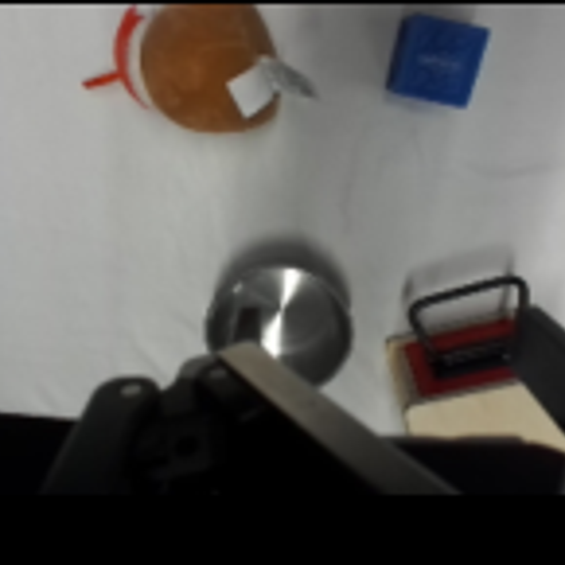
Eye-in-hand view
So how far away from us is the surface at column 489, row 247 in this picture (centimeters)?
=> The estimated depth of the surface at column 489, row 247 from the camera is 43.1 centimeters.
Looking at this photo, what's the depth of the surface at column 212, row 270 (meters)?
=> The surface at column 212, row 270 lies at roughly 0.458 meters from the camera.
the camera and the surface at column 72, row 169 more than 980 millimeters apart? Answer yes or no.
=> no
